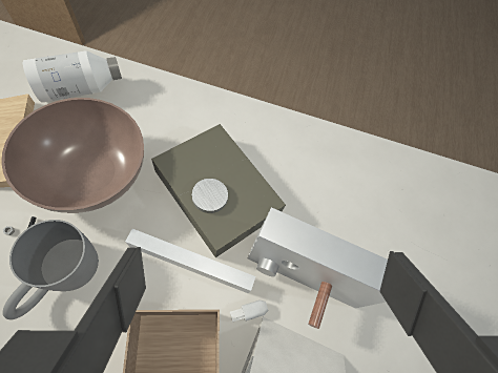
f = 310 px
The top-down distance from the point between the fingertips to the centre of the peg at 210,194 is 143 millimeters.
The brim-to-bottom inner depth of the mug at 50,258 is 54 millimeters.
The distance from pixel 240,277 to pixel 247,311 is 40 millimeters.
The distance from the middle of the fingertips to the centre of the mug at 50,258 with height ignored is 193 millimeters.
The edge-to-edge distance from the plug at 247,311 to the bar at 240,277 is 12 millimeters.
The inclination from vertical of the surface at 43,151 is 42°.
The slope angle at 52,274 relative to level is 0°.
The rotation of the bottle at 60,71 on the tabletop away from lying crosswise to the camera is 21°.
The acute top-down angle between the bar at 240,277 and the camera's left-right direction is 20°.
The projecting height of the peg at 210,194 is 8 millimeters.
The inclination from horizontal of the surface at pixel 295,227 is 0°.
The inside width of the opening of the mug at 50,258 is 68 millimeters.
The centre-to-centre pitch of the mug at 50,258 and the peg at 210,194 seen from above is 181 millimeters.
